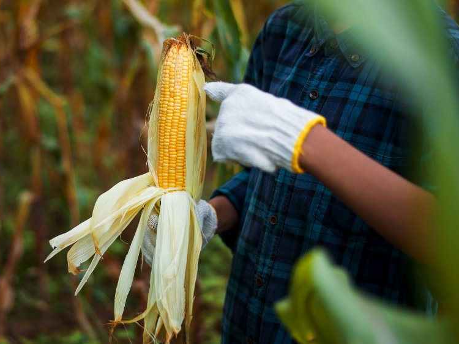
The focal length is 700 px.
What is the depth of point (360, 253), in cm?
90.7
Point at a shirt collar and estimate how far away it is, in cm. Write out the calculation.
Pixel: (339, 41)
Endpoints: (314, 24), (366, 58)
Size in pixels = sqrt((366 - 314)^2 + (58 - 24)^2) = 62 px
True size: about 8.2 cm
Distance = focal length * true size / size in pixels = 700 * 8.2 / 62 = 92.6 cm
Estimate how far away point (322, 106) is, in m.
0.921
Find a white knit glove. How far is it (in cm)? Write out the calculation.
Pixel: (258, 128)
Endpoints: (205, 91), (301, 145)
Size in pixels = sqrt((301 - 205)^2 + (145 - 91)^2) = 110 px
True size: about 11.9 cm
Distance = focal length * true size / size in pixels = 700 * 11.9 / 110 = 75.7 cm
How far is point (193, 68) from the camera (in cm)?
90.2
